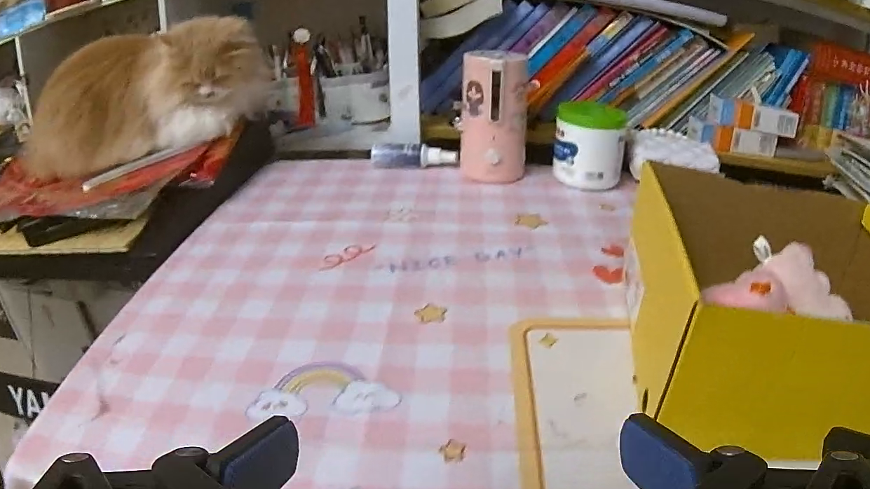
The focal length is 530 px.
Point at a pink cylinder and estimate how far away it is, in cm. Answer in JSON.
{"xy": [493, 116], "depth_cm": 60.5}
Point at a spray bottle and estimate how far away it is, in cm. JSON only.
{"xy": [414, 155], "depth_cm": 68.2}
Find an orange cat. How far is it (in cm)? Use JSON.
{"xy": [151, 92], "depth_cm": 56.4}
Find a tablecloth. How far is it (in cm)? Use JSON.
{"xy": [320, 302], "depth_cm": 43.5}
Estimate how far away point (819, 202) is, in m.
0.387
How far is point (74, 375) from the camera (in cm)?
34.2
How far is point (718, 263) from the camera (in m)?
0.442
